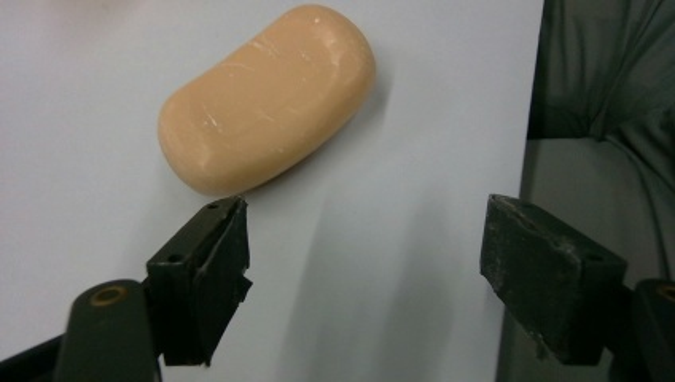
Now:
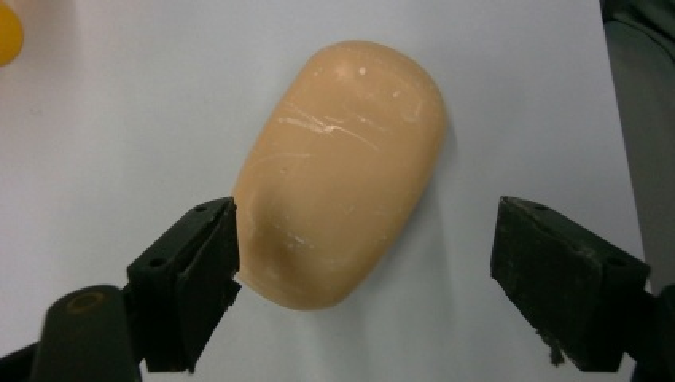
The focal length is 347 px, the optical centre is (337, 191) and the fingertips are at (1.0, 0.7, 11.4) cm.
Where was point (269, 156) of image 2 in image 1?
[229, 63]
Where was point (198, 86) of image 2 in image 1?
[219, 21]
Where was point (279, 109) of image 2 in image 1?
[254, 37]
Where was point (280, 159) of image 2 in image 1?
[235, 67]
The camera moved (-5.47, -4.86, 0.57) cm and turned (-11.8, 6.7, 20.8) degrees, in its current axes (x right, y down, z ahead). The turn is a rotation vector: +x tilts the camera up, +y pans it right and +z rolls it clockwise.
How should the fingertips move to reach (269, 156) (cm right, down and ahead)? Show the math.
Match in image 1: (229, 63)
Lens distortion: small
Corrected for the turn = (229, 63) rotated by (11.8, -6.7, -20.8) degrees = (111, 30)
Parallax in x = 111 - 269 = -158 px
Pixels from centre = 111 - 337 = -226 px
Depth = (focal length × move right - pixels from centre × move ahead) / parallax = (347 × (-5.47) - (-226) × 0.57) / (-158) = (-1898.09 - (-128.82)) / (-158) = -1769.27 / (-158) = 11.2 cm
Right of the camera = (x - centre x) × depth / focal length = (269 - 337) × 11.2 / 347 = -2.2 cm
Down from the camera = (y - centre y) × depth / focal length = (156 - 191) × 11.2 / 347 = -1.1 cm
From the fingertips = (right, down, depth) - fingertips = (-2.2, -1.1, 11.2) - (1.0, 0.7, 11.4) = (-3.2, -1.8, -0.2) cm
If I closed now, would that point be between the fingertips? no
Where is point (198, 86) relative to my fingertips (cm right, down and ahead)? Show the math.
Match in image 1: (219, 21)
Lens distortion: small
Corrected for the turn = (219, 21) rotated by (11.8, -6.7, -20.8) degrees = (75, -17)
Parallax in x = 75 - 198 = -123 px
Pixels from centre = 75 - 337 = -262 px
Depth = (focal length × move right - pixels from centre × move ahead) / parallax = (347 × (-5.47) - (-262) × 0.57) / (-123) = (-1898.09 - (-149.34)) / (-123) = -1748.75 / (-123) = 14.2 cm
Right of the camera = (x - centre x) × depth / focal length = (198 - 337) × 14.2 / 347 = -5.7 cm
Down from the camera = (y - centre y) × depth / focal length = (86 - 191) × 14.2 / 347 = -4.3 cm
From the fingertips = (right, down, depth) - fingertips = (-5.7, -4.3, 14.2) - (1.0, 0.7, 11.4) = (-6.7, -5.0, 2.8) cm
If I closed now, would that point be between the fingertips? no
